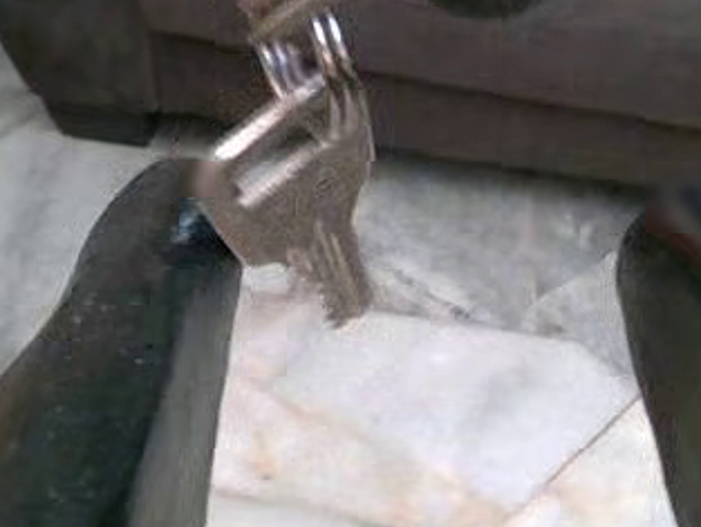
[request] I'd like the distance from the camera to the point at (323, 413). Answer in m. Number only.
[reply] 0.91
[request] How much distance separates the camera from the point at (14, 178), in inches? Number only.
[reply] 41
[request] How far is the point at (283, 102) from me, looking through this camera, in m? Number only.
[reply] 0.08
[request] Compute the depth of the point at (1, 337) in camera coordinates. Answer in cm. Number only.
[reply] 92
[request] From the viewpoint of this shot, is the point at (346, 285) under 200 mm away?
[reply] yep
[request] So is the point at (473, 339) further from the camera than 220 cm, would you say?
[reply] nope
